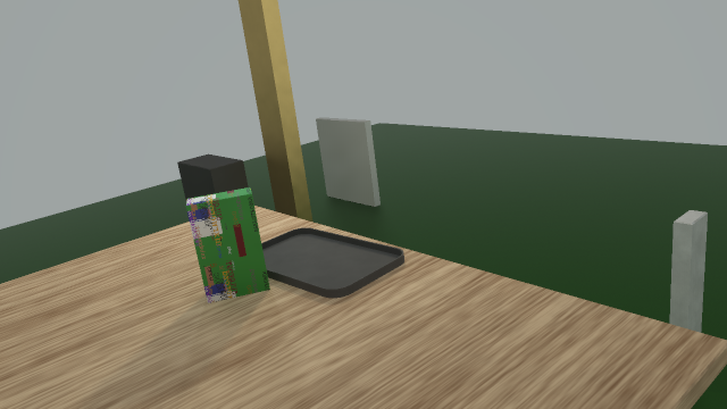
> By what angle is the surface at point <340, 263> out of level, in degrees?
0
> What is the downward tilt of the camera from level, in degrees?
17
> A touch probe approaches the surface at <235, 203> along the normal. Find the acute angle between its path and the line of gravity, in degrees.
89
